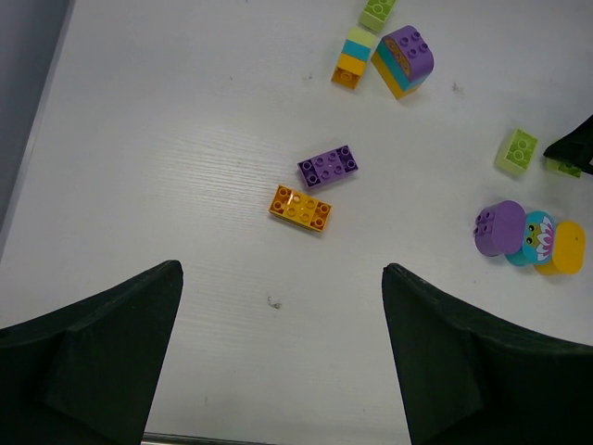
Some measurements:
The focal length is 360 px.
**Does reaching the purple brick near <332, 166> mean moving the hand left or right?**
right

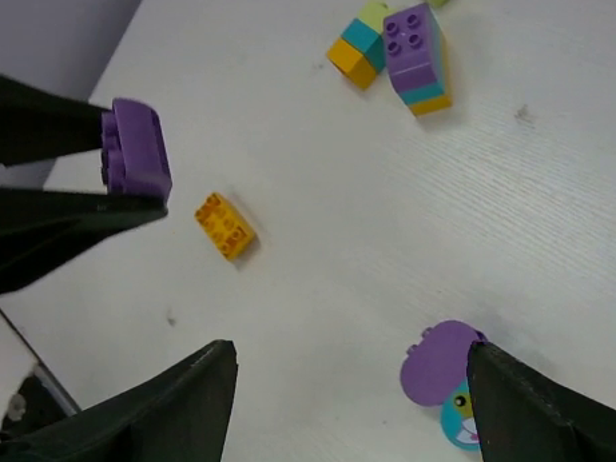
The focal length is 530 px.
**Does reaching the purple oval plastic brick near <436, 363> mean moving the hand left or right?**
right

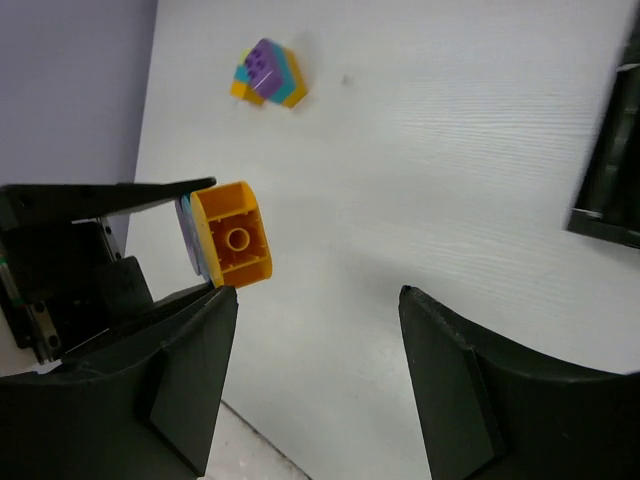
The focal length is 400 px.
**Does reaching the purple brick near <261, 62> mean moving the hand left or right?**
left

